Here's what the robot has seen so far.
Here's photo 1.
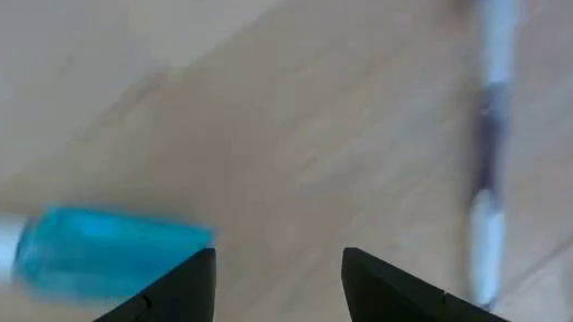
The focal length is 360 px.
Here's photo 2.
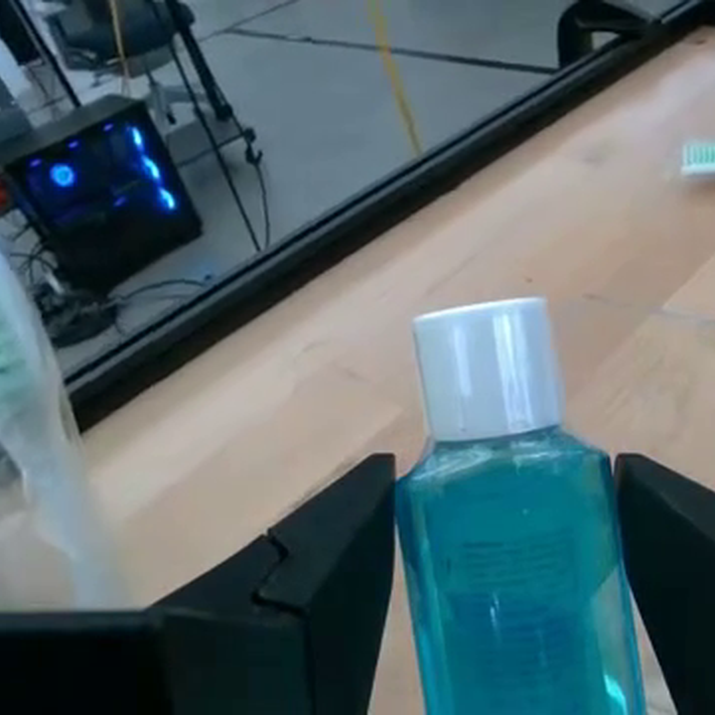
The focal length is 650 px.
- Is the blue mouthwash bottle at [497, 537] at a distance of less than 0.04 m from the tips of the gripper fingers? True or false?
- true
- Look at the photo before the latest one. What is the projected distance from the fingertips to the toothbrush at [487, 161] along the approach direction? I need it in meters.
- roughly 0.078 m
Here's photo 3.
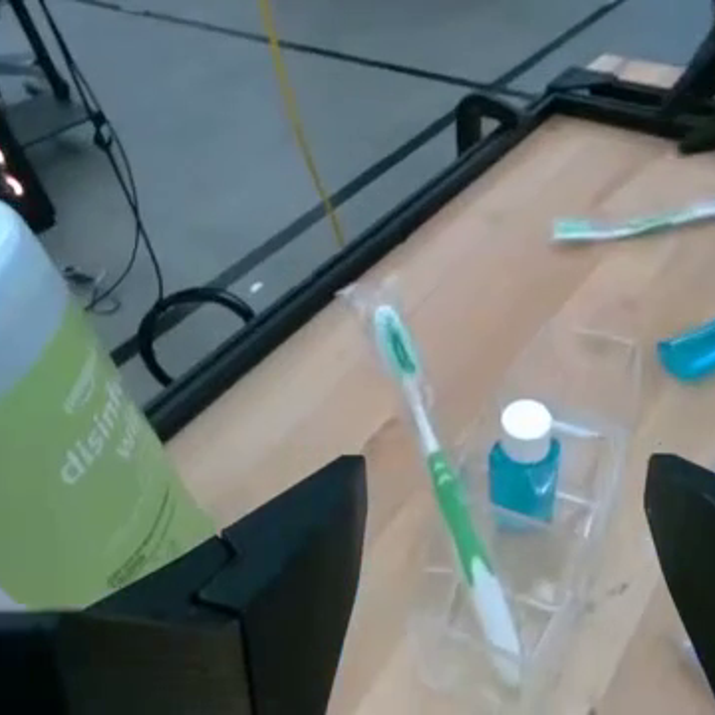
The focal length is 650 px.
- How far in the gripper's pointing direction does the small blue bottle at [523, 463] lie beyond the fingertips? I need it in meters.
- roughly 0.186 m
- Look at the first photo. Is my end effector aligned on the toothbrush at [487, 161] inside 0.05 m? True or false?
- false
